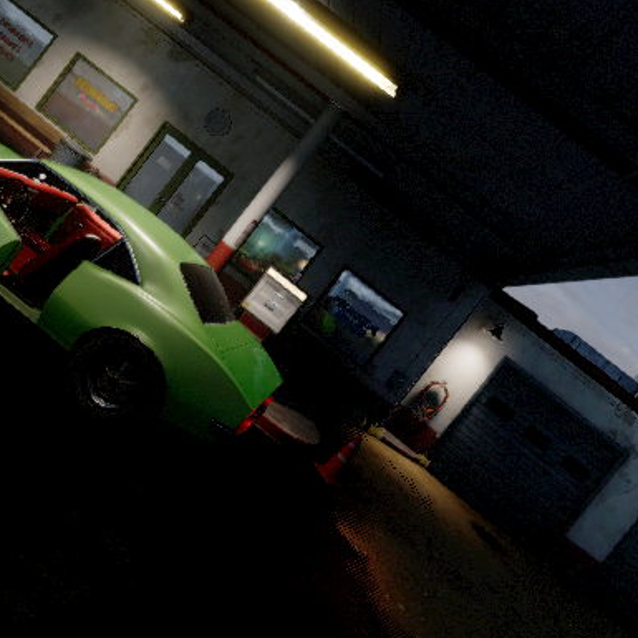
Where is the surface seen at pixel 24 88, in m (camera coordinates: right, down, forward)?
(-6.47, -5.10, 11.81)

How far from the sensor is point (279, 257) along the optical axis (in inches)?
454

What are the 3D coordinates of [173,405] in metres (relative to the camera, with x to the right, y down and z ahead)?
(-1.19, 0.70, 4.46)

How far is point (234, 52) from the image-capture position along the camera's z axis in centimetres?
988

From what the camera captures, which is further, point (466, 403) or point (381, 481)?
point (466, 403)

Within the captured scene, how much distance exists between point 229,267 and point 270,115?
11.0ft

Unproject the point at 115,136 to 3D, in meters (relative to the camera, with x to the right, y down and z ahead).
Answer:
(-4.43, -4.01, 11.68)

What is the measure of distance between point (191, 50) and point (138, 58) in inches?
50.4

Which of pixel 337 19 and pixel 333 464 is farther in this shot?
pixel 333 464

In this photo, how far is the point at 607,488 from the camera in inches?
470

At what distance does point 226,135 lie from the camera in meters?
11.5

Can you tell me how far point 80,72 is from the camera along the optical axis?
38.5 ft

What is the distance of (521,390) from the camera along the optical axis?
1217cm

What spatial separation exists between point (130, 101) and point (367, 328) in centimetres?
720

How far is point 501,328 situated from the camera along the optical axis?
11442 mm

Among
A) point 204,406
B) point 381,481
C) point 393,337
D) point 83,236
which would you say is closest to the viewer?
point 204,406

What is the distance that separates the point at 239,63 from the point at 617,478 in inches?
478

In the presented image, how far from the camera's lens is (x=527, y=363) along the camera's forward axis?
1197cm

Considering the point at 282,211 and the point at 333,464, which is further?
the point at 282,211

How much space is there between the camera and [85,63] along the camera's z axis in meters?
11.7

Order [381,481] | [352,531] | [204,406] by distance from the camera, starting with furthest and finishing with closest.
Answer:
[381,481] > [352,531] > [204,406]

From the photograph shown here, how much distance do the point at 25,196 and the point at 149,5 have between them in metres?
8.33

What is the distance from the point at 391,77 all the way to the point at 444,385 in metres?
8.13
